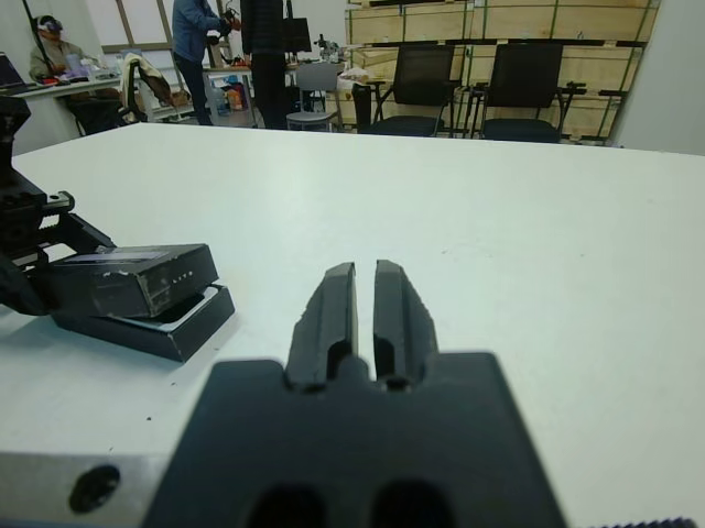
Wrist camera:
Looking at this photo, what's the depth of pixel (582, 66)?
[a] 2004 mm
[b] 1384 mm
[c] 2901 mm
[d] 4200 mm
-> a
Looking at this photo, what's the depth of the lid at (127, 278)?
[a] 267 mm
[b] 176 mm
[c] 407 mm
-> b
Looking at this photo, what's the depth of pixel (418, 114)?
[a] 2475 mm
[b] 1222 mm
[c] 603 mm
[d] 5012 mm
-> a
